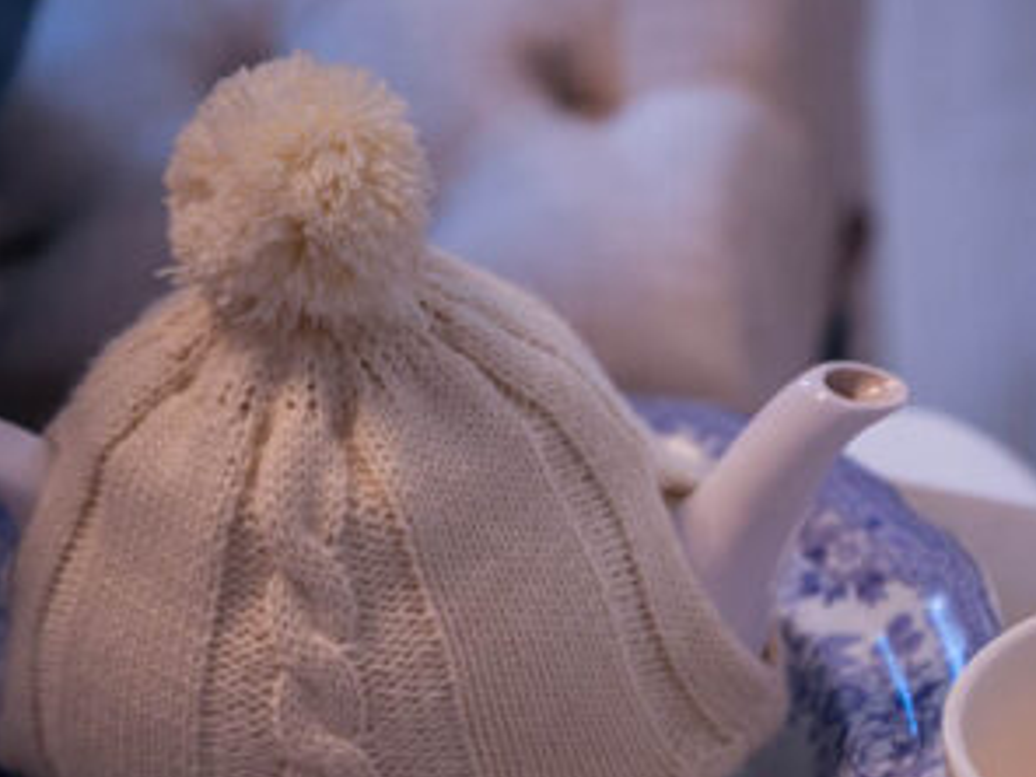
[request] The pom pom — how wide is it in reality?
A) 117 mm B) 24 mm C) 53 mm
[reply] C)
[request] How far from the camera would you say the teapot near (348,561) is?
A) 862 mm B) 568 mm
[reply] B)
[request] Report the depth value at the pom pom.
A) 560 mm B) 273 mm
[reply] A)
